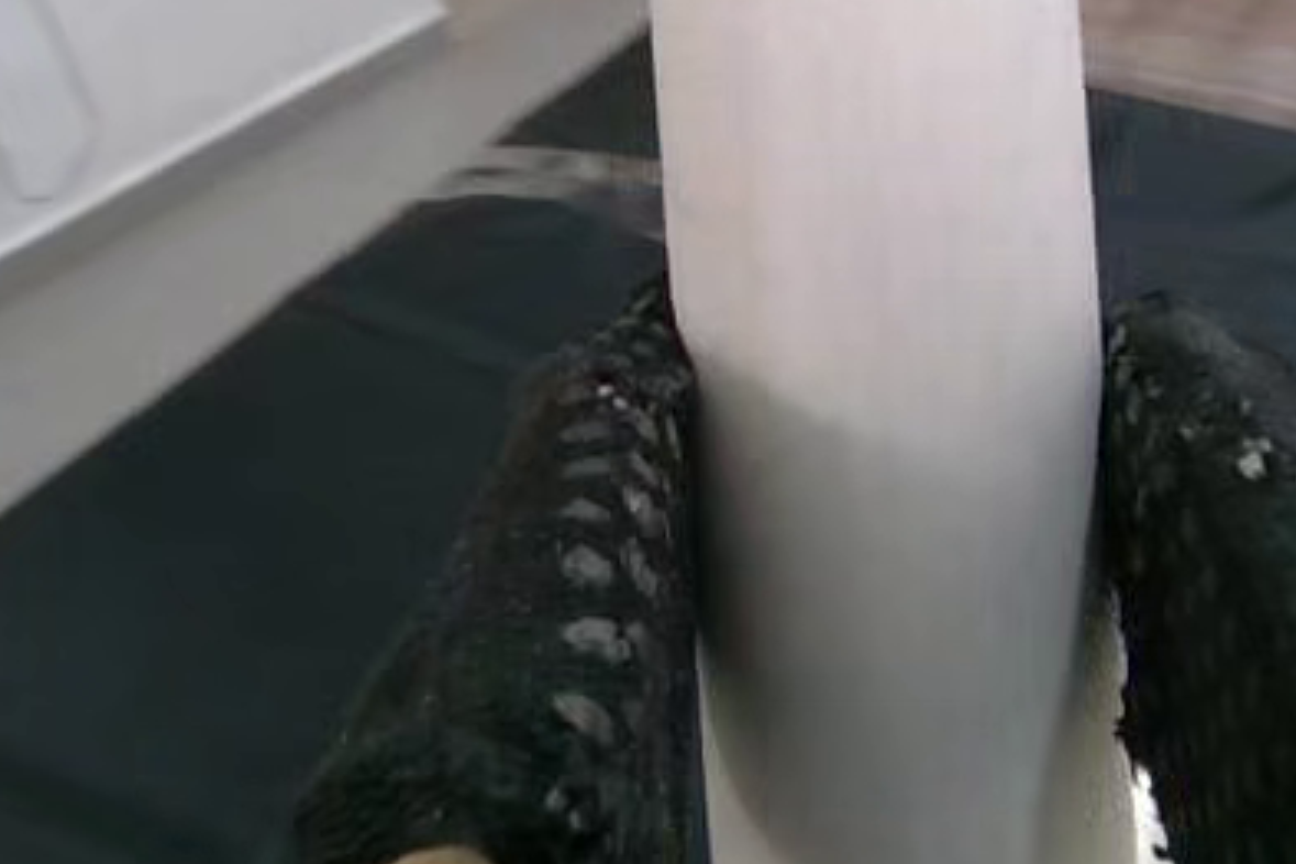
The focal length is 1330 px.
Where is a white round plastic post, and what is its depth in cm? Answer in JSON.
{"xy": [865, 166], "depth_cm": 8.1}
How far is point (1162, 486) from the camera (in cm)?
7.7
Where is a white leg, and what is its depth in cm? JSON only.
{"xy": [865, 235], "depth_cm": 8.2}
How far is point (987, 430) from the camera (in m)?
0.08
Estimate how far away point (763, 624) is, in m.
0.09
